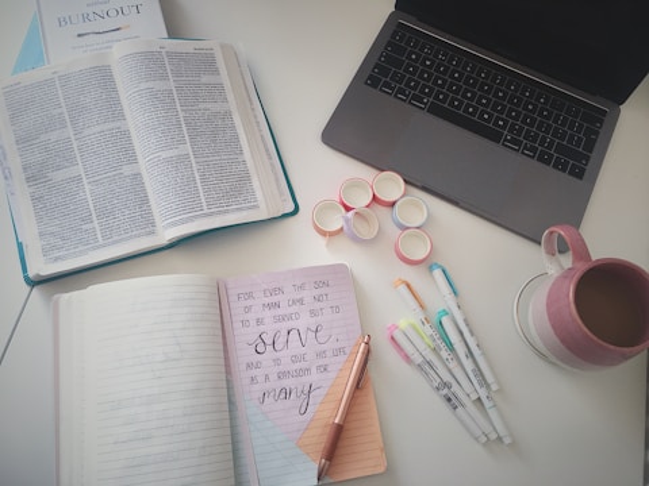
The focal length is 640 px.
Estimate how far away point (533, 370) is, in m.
0.635
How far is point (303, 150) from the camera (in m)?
0.696
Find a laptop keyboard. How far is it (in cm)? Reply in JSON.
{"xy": [487, 99], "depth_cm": 70.6}
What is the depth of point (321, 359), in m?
0.620
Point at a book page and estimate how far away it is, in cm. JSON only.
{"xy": [191, 135], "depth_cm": 66.1}
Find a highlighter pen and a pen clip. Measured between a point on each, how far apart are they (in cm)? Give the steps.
Highlighter pen: pixel (477, 381), depth ≈ 62.0 cm
Pen clip: pixel (441, 328), depth ≈ 64.0 cm
Difference in the image plane ≈ 5.8 cm
Depth difference = 64.0 - 62.0 = 2.0 cm
Distance = √(difference in the image plane² + depth difference²) = √(5.8² + 2.0²) = 6.1 cm
